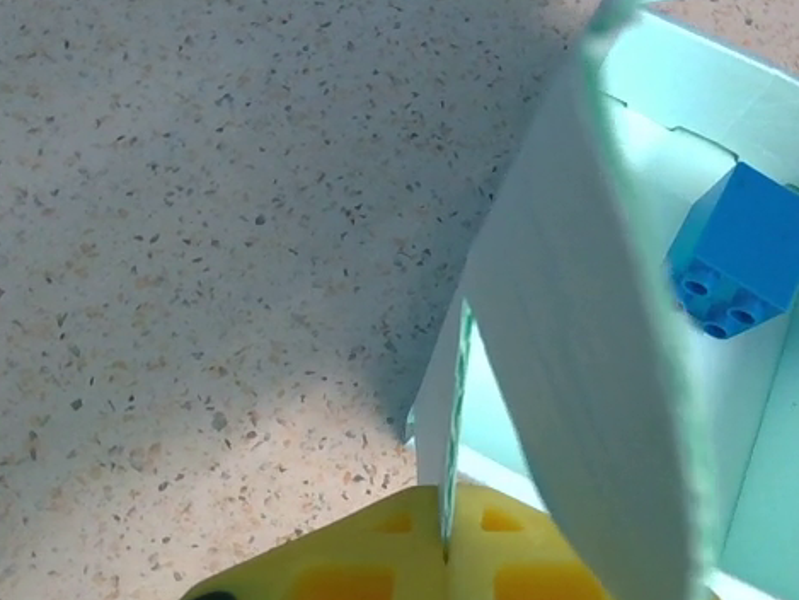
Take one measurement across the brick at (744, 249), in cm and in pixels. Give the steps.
Physical size ≈ 5.1 cm
Edge pixels: (701, 329), (780, 184)
Size in pixels = √((780 − 701)² + (329 − 184)²) = 165 px
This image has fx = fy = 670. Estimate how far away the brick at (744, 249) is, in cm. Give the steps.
Distance = focal length × physical size / size in pixels = 670 × 5.1 / 165 = 20.7 cm
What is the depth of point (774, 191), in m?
0.202
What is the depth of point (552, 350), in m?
0.062
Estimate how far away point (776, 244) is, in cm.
19.7
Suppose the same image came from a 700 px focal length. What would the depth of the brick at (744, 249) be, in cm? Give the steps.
Distance = focal length × physical size / size in pixels = 700 × 5.1 / 165 = 21.6 cm
